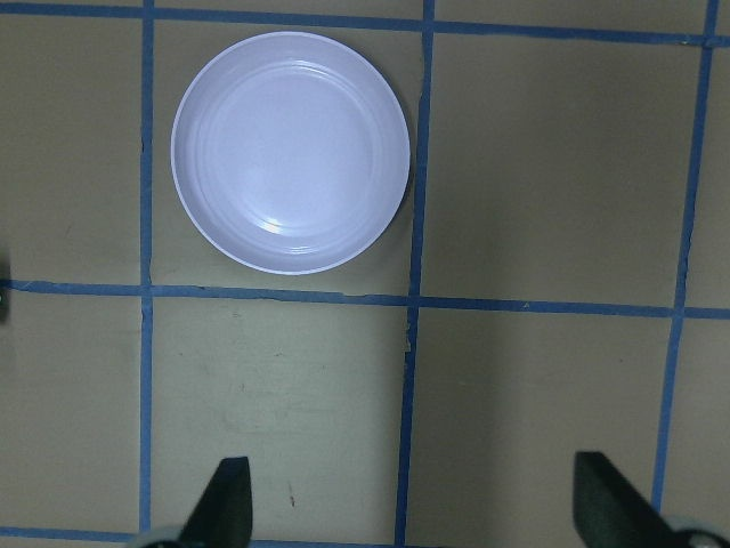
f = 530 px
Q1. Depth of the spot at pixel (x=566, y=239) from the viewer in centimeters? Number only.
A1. 47.8

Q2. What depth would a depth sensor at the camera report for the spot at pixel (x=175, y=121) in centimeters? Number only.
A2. 44.1

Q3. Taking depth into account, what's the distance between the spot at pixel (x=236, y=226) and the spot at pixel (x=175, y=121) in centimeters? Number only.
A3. 10.0

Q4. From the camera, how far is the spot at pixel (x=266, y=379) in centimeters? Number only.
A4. 49.2

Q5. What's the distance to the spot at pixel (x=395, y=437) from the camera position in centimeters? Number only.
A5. 49.7

